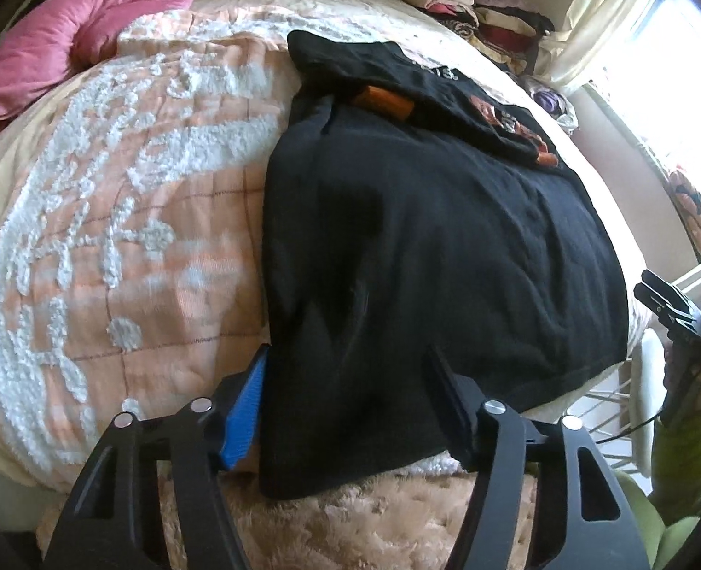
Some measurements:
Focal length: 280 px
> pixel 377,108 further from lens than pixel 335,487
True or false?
True.
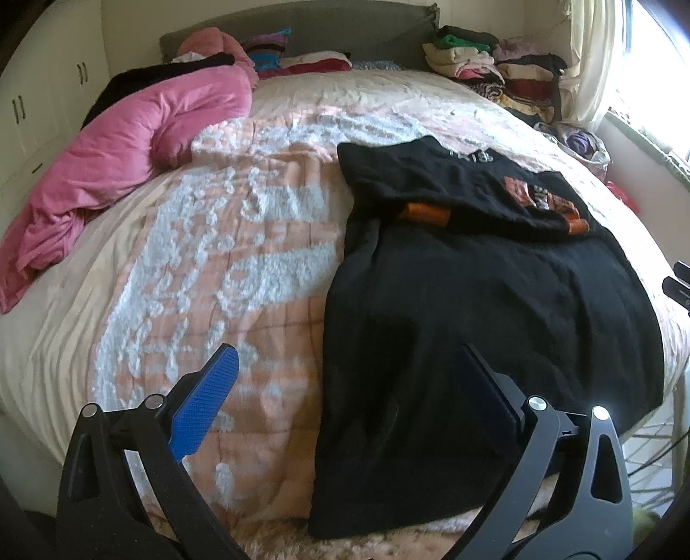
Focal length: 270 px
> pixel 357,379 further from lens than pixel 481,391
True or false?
True.
